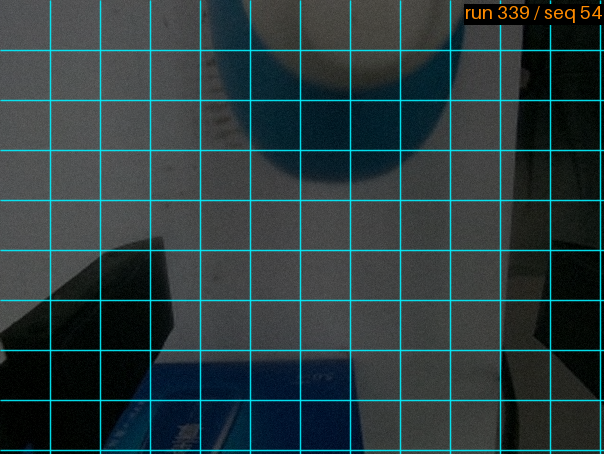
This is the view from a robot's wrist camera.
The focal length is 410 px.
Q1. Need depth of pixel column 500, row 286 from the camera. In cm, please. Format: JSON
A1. {"estimate_cm": 36.0}

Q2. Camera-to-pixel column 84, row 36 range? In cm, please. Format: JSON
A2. {"estimate_cm": 32.5}

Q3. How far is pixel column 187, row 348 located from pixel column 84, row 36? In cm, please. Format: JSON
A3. {"estimate_cm": 27.9}

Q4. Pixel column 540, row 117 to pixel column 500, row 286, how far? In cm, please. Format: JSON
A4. {"estimate_cm": 21.8}

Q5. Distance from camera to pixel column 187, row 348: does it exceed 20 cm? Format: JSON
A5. {"estimate": true}

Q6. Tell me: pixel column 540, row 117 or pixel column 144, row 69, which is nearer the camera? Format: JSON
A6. {"estimate": "pixel column 144, row 69"}

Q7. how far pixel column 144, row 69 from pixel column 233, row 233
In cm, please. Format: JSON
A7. {"estimate_cm": 15.0}

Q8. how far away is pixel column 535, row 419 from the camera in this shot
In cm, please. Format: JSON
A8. {"estimate_cm": 113.9}

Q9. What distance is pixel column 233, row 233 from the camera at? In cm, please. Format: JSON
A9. {"estimate_cm": 35.9}

